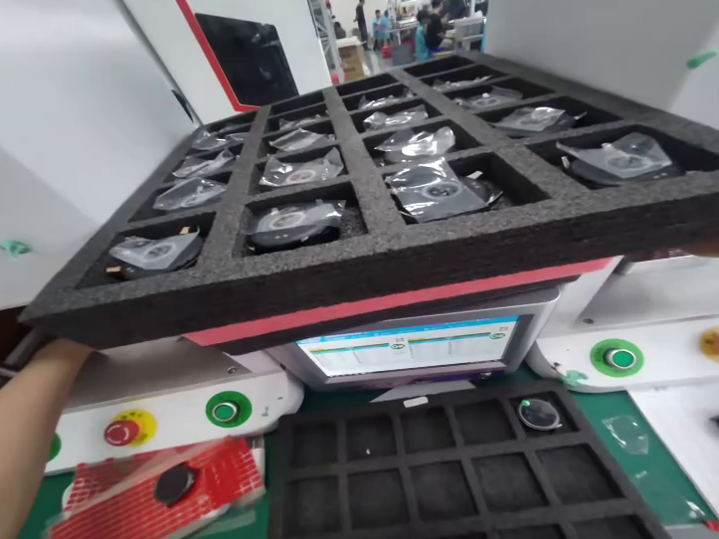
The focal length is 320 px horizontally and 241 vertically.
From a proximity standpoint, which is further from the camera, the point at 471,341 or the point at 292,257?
the point at 471,341

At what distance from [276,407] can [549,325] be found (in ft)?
1.199

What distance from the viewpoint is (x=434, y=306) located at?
0.255 m

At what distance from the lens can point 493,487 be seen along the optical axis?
0.304 meters

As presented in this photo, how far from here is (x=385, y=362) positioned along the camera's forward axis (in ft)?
1.188

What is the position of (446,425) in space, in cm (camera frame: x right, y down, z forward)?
(10.3, 24.4, 35.4)

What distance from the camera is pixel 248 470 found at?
35.6 centimetres

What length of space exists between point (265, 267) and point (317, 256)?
2.1 cm

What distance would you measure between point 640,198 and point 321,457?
0.431m

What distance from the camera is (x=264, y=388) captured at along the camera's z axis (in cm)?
40.2

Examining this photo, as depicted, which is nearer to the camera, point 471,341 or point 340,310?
point 340,310

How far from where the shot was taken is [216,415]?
1.272ft

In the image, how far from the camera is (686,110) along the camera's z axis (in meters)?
0.159

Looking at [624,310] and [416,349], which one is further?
[624,310]

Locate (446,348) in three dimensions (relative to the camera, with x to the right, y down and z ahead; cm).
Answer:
(9.7, 11.7, 33.9)

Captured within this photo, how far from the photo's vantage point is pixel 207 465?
36.6 cm

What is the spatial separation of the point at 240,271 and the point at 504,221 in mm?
103

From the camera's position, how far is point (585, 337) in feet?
1.205

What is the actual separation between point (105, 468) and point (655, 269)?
78.3cm

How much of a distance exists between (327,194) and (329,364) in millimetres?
280

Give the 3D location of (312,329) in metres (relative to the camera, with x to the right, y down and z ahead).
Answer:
(-0.037, 0.065, 0.254)

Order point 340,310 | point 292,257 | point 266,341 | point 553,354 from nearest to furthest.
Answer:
point 292,257
point 340,310
point 266,341
point 553,354

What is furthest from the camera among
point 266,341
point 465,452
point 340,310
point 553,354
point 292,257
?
point 553,354
